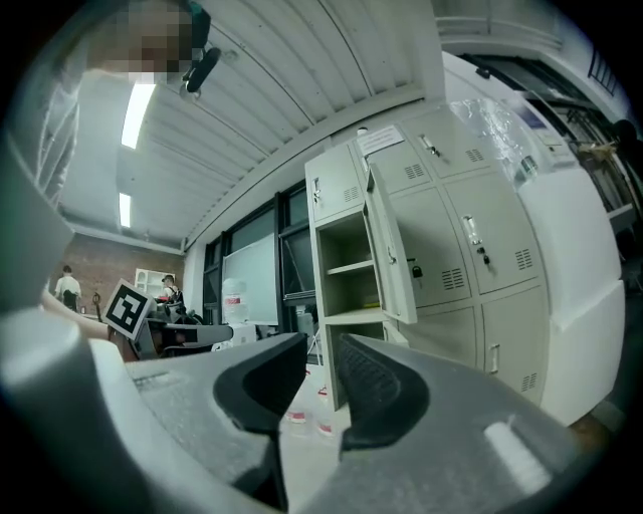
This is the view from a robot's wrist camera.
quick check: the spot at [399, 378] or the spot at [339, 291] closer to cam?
The spot at [399, 378].
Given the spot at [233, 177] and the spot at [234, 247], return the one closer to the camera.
The spot at [233, 177].
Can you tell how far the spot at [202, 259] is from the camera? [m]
About 3.11 meters.
